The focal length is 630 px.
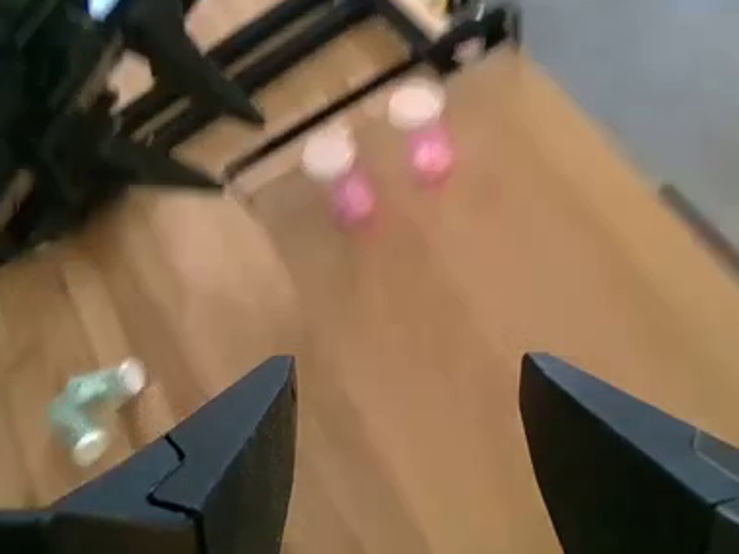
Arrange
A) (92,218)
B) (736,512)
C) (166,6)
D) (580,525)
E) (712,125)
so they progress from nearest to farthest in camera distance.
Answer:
(736,512)
(580,525)
(166,6)
(92,218)
(712,125)

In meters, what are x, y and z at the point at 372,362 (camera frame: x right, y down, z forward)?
(0.001, 0.046, 0.338)

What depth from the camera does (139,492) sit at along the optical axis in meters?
0.060

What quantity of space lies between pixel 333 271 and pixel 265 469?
11.28 inches

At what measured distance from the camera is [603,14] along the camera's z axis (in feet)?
5.421

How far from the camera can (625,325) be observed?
30.9cm

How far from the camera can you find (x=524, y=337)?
320 millimetres

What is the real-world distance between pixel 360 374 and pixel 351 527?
11.0cm

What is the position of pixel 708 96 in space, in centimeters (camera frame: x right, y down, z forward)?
(79.1, -42.2, 147.5)

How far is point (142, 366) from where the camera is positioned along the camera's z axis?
1.793 feet

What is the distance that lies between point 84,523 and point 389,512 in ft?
1.108

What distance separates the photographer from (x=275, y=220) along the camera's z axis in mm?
392

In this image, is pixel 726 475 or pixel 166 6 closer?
pixel 726 475

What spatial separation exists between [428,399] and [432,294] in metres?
0.057

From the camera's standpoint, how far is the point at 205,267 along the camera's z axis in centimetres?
57.3

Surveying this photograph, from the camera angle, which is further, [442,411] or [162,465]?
[442,411]

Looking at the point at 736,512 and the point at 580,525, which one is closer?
the point at 736,512

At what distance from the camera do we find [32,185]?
0.933ft

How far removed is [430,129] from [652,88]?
4.642 ft

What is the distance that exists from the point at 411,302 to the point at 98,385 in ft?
1.081

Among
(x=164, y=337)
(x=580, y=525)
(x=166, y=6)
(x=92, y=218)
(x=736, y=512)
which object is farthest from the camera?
(x=92, y=218)

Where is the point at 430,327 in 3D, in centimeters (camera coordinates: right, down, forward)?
(3.2, 2.7, 33.5)

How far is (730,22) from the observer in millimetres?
1540
